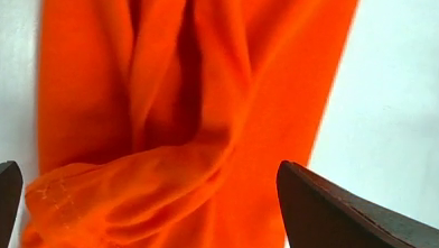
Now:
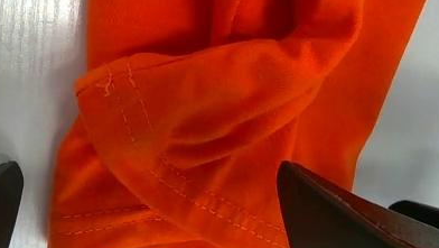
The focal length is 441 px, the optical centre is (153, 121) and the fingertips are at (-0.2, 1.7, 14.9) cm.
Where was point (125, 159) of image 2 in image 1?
[68, 242]
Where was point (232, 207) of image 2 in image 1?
out of view
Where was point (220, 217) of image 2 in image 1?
out of view
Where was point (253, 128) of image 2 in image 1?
[170, 211]
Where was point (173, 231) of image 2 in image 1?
out of view
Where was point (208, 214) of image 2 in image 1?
out of view
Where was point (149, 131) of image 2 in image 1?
[80, 221]
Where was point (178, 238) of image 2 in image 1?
out of view
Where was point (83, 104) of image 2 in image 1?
[29, 205]
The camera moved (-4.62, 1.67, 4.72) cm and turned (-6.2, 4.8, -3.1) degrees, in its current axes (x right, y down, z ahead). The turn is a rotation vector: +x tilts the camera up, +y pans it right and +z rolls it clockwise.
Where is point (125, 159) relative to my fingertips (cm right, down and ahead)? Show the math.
Match in image 1: (68, 242)
Lens distortion: small
Without the rotation = (68, 242) rotated by (6.2, -4.8, 3.1) degrees = (26, 188)
Shift in x = 26 − 125 = -99 px
Pixels from centre = 26 − 153 = -127 px
Depth = (focal length × move right − pixels from centre × move ahead) ÷ shift = (441 × (-4.62) − (-127) × 4.72) ÷ (-99) = (-2037.42 − (-599.44)) ÷ (-99) = -1437.98 ÷ (-99) = 14.5 cm
Right of the camera = (x − centre x) × depth ÷ focal length = (125 − 153) × 14.5 ÷ 441 = -0.9 cm
Down from the camera = (y − centre y) × depth ÷ focal length = (159 − 121) × 14.5 ÷ 441 = 1.2 cm
From the fingertips = (right, down, depth) − fingertips = (-0.9, 1.2, 14.5) − (-0.2, 1.7, 14.9) = (-0.7, -0.5, -0.4) cm
If I closed now, would that point be between the fingertips? yes
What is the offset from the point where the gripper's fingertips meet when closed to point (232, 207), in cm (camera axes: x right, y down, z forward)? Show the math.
Match in image 1: out of view, so can't triangulate
Depth ≈ 17.0 cm
Right of the camera = (x − centre x) × depth ÷ focal length = (232 − 153) × 17.0 ÷ 441 = 3.0 cm
Down from the camera = (y − centre y) × depth ÷ focal length = (207 − 121) × 17.0 ÷ 441 = 3.3 cm
From the fingertips = (right, down, depth) − fingertips = (3.0, 3.3, 17.0) − (-0.2, 1.7, 14.9) = (3.2, 1.6, 2.1) cm
If I closed now, would that point be between the fingertips? no
